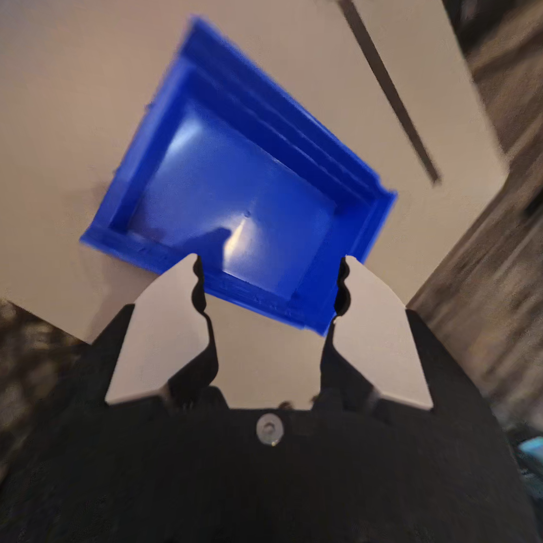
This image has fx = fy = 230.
Operator: Estimate the real-world distance between the empty box seen at x=235, y=191 and the surface at x=490, y=259. Tell me briefly.
Robot: That's roughly 2167 mm.
Operator: Please report the distance between the lens and the surface at x=420, y=107. Tell me briefly.
Robot: 400 mm or so.
Operator: Say whether the empty box seen at x=235, y=191 is located less than 230 mm from the camera that shot this. Return a boolean.
Robot: False
Operator: Tell me if the surface at x=490, y=259 is beyond 700 mm from the camera. Return a boolean.
Robot: True
Operator: Depth reading at the surface at x=111, y=260? Tell me briefly.
Robot: Its depth is about 291 mm.
